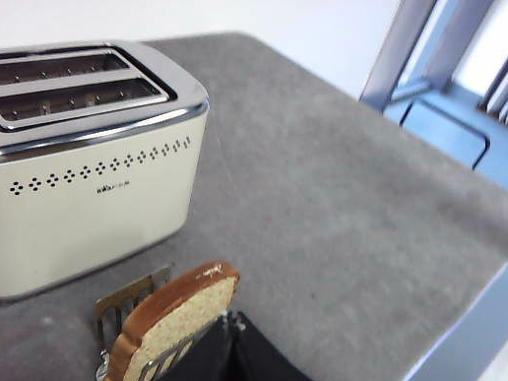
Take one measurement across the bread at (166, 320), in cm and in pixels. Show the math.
True size: about 12.8 cm
Endpoints: (105, 375), (229, 265)
Apparent size = sqrt((229 - 105)^2 + (375 - 265)^2) = 166 px
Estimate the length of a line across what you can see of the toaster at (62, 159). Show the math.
True size: about 22.4 cm
Endpoints: (52, 46), (74, 277)
Apparent size = sqrt((74 - 52)^2 + (277 - 46)^2) = 232 px
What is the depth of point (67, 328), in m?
0.424
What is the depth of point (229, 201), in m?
0.619
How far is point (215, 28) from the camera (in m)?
1.045
